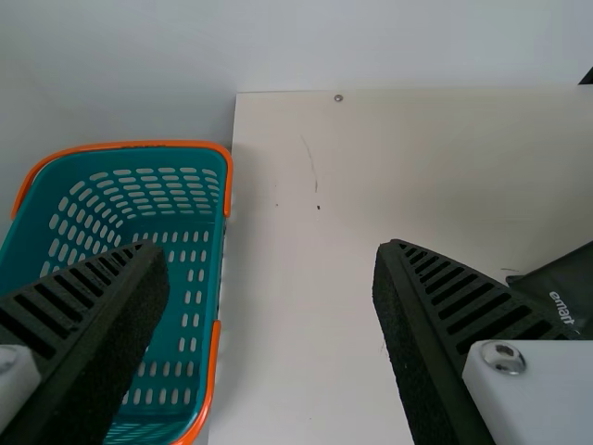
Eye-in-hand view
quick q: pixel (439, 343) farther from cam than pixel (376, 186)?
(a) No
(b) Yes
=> (a)
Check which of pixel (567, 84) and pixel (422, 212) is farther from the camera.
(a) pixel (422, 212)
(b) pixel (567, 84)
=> (b)
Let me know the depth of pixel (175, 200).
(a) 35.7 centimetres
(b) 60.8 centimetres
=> (b)
